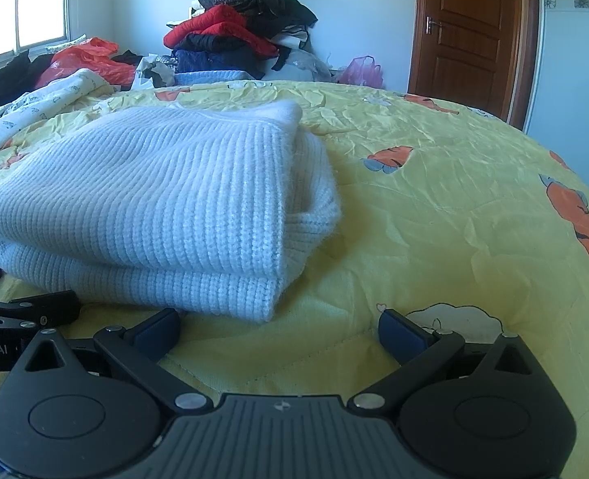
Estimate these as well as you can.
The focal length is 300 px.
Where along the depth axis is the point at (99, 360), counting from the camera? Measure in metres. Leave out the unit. 0.072
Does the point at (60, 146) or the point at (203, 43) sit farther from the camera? point at (203, 43)
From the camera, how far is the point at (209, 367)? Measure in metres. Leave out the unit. 0.122
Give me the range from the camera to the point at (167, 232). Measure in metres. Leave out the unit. 0.119
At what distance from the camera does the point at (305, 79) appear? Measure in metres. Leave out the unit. 1.636
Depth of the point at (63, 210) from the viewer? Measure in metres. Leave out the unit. 0.120
